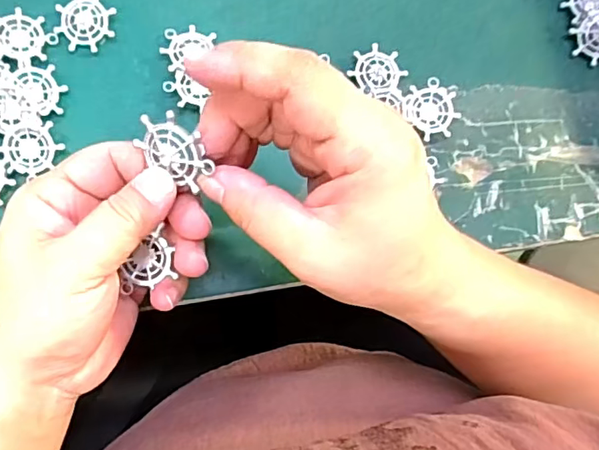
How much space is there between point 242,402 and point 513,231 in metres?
0.181

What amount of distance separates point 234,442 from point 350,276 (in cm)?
12.2

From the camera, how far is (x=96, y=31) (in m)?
0.290

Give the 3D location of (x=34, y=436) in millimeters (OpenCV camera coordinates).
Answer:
(-109, 88, 198)

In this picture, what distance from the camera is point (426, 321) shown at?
0.739 feet

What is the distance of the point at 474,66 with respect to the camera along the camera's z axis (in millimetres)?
333

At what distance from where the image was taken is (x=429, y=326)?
0.228 meters

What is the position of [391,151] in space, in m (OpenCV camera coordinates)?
(0.029, -0.023, 0.180)

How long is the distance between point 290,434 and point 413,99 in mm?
195

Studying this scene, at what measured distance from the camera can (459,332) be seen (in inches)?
8.93

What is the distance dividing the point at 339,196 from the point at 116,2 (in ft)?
0.631

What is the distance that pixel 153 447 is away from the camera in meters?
0.266

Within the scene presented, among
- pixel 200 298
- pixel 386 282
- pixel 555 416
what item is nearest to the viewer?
pixel 386 282

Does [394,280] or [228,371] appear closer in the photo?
[394,280]

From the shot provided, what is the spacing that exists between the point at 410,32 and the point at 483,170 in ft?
0.296

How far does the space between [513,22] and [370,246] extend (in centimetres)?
22.0

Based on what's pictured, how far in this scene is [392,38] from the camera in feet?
1.062

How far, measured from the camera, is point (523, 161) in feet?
1.053

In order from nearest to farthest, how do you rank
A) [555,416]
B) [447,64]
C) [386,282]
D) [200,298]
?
[386,282] → [555,416] → [200,298] → [447,64]

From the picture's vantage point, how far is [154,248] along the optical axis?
22.3 centimetres

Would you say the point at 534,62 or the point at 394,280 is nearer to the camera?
the point at 394,280

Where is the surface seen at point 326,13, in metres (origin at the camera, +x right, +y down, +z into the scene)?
(0.013, -0.120, 0.323)
